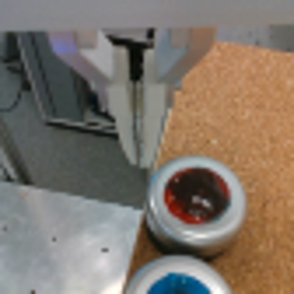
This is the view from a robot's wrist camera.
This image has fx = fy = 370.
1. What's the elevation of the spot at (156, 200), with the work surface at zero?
37 mm
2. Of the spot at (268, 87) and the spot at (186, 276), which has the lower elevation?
The spot at (268, 87)
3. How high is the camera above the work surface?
253 mm
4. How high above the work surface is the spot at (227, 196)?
41 mm
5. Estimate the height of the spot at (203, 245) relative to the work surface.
32 mm
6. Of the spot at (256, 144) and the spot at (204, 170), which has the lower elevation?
The spot at (256, 144)
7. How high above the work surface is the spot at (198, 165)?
37 mm
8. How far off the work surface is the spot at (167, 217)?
37 mm
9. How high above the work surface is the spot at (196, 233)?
37 mm
